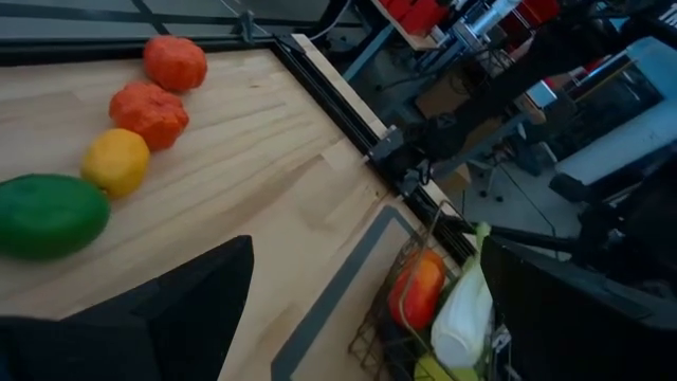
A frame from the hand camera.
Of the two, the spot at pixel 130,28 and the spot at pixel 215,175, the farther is the spot at pixel 130,28.
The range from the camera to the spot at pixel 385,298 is 0.463 m.
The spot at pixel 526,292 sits 0.085 m from the camera.
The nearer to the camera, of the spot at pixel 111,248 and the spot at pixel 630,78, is the spot at pixel 111,248.
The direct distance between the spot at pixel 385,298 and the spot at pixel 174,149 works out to 0.335 m.
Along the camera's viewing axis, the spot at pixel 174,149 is 0.426 m out.
